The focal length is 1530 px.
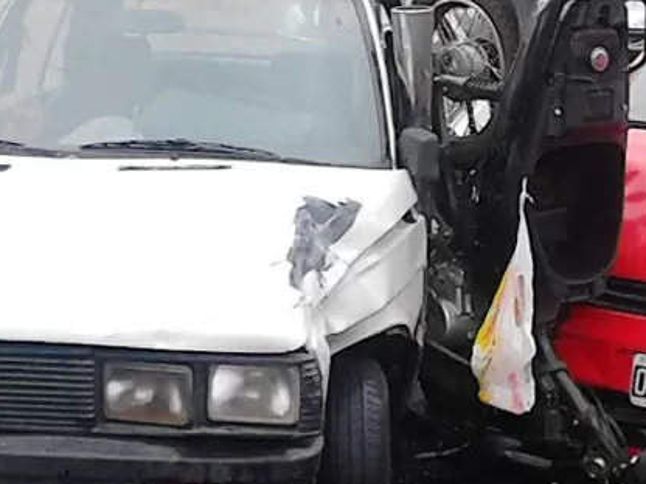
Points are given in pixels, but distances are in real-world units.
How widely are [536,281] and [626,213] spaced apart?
0.57 metres

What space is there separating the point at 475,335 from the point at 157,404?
1.29 m

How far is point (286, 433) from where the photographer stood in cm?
331

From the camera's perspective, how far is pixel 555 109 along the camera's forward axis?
4.13 metres

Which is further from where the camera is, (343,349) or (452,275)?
(452,275)

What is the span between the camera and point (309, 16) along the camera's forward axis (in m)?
4.74

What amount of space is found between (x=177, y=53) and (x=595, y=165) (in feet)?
4.27

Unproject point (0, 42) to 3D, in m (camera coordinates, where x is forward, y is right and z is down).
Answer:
(4.84, -0.99, -0.62)

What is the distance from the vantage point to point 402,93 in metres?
4.61

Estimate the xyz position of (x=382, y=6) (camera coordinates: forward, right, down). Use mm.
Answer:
(4968, 194, -766)

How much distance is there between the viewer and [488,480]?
4.83m

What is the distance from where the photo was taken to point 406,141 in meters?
4.22

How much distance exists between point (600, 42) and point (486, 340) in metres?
0.88

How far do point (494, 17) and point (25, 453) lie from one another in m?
2.29

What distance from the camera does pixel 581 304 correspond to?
448cm

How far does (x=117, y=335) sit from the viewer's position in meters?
3.27

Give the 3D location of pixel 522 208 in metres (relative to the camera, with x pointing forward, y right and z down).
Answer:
(4.17, 0.55, -0.09)

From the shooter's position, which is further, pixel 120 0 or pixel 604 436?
pixel 120 0

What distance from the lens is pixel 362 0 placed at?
477cm

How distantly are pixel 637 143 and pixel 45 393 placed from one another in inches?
101

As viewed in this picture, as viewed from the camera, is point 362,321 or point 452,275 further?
point 452,275
